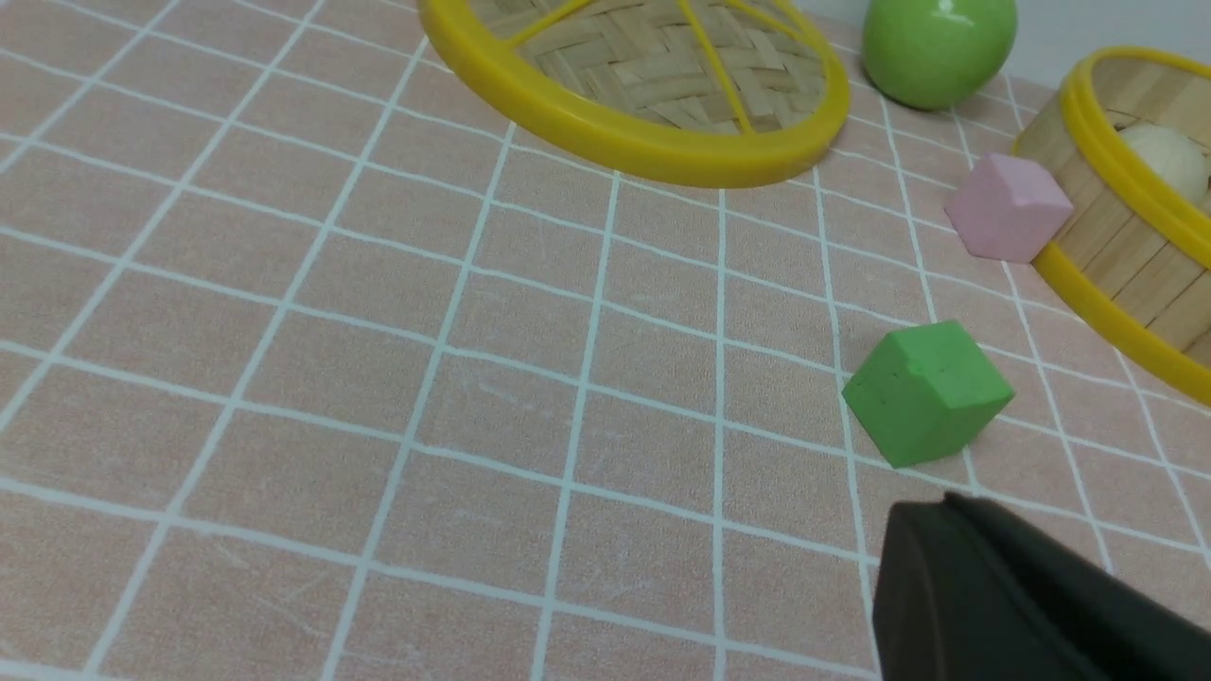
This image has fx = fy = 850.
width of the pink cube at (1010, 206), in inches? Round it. Maybe 2 inches.
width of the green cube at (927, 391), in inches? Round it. Maybe 2 inches.
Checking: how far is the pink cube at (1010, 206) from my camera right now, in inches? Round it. I'd say 15 inches.
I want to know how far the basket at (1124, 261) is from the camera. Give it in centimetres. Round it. Close to 37 centimetres.
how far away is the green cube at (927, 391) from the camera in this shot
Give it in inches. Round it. The green cube at (927, 391) sits about 11 inches away.
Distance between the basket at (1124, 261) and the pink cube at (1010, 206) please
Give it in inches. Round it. Estimated: 2 inches.
